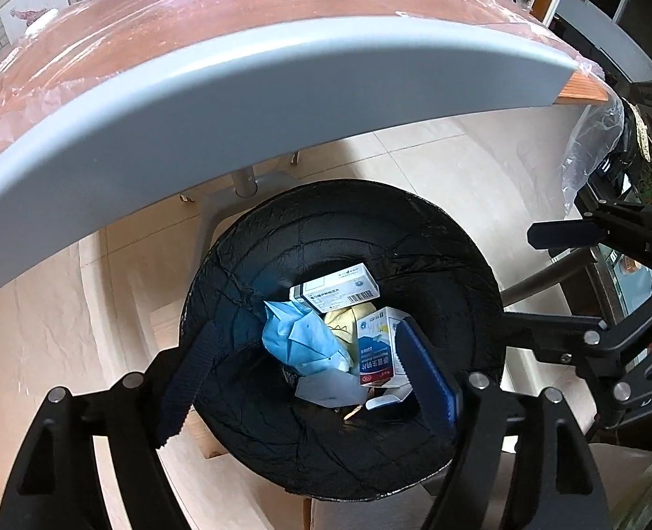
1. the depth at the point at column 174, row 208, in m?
0.912
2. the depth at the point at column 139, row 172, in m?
0.058
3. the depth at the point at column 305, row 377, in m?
0.306
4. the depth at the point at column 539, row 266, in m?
0.964
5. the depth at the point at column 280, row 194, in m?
0.202
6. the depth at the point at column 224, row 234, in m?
0.190
